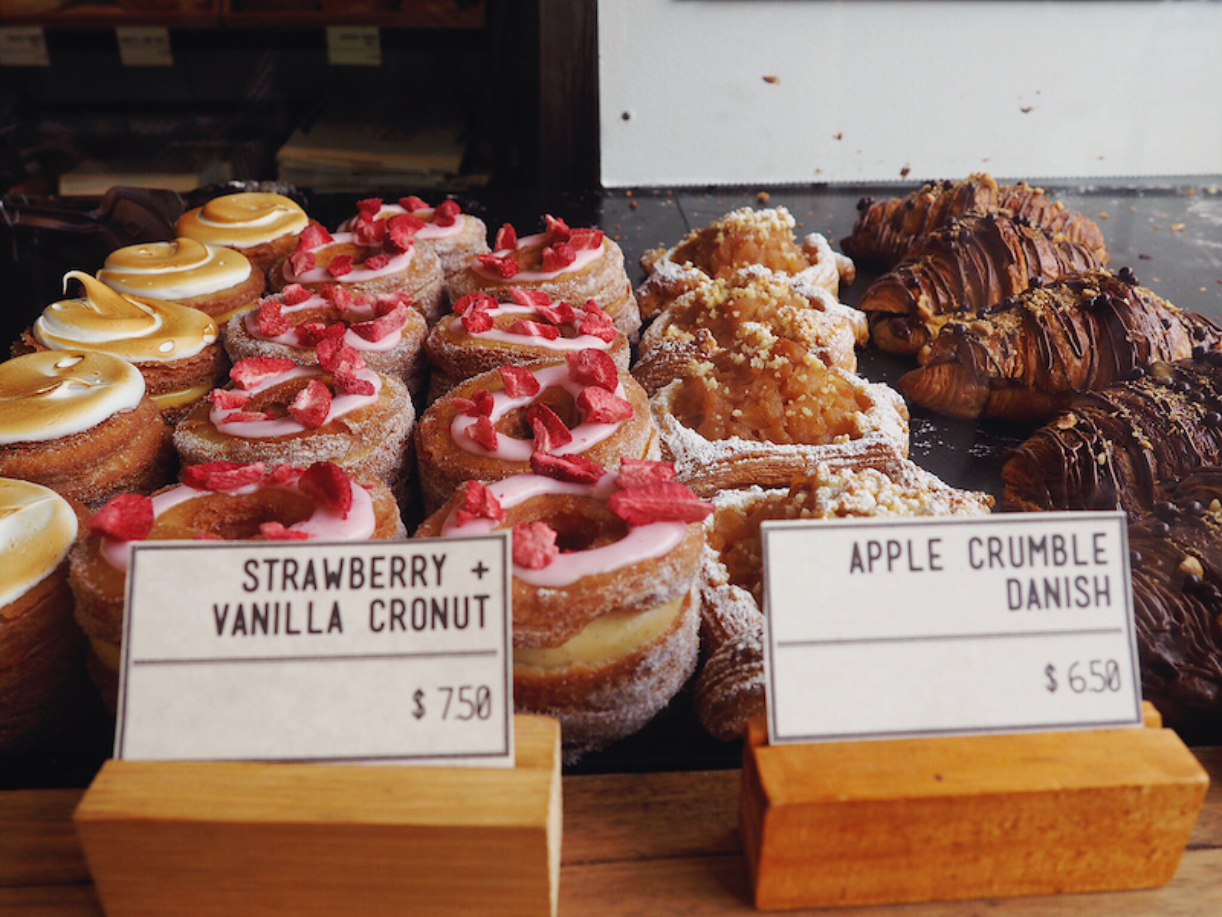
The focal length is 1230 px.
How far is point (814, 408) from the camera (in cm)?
51.7
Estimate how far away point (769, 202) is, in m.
0.68
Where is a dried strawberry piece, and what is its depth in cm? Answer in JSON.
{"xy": [659, 505], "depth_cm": 35.5}
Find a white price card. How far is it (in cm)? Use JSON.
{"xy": [320, 653], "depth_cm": 30.2}
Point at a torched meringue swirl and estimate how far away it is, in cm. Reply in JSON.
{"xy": [122, 324], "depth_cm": 49.9}
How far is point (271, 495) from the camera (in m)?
0.38
